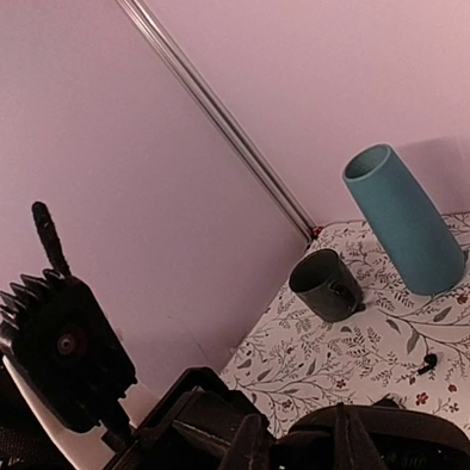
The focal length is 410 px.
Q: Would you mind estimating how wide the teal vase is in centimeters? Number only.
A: 8.5
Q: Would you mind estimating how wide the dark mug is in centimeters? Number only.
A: 8.1
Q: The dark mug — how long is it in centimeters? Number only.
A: 11.6
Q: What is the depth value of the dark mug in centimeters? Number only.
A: 64.0
